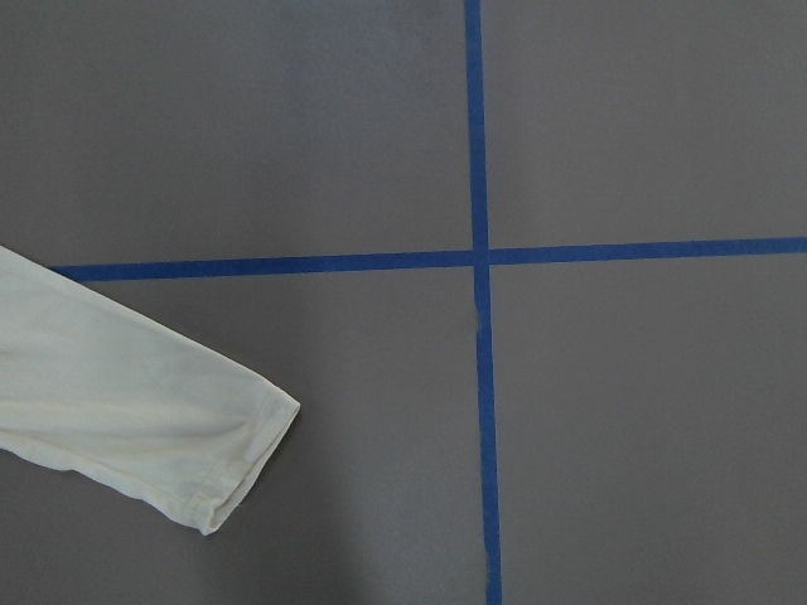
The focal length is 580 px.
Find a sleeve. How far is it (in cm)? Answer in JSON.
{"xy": [114, 392], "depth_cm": 35.1}
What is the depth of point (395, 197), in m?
0.358
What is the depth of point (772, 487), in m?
0.366
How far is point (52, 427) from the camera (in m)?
0.347
